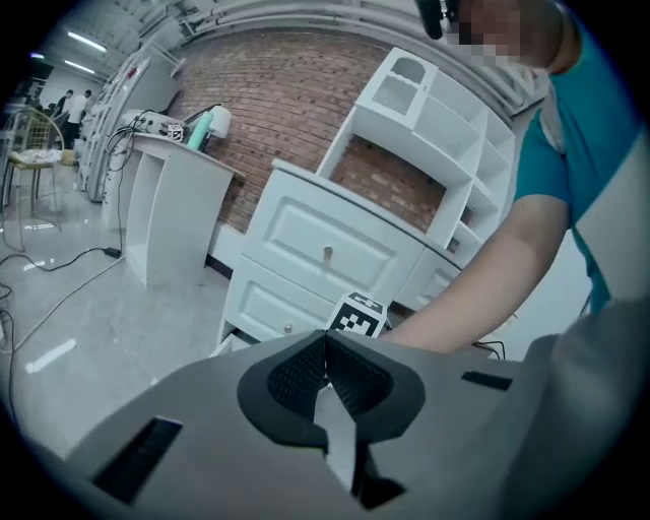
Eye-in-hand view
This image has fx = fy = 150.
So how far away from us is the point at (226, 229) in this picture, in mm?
992

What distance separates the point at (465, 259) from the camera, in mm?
733

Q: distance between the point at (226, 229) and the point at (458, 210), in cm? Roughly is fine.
143

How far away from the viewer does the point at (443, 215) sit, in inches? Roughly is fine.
29

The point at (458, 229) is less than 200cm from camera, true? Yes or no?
Yes.

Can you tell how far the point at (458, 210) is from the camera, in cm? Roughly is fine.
61

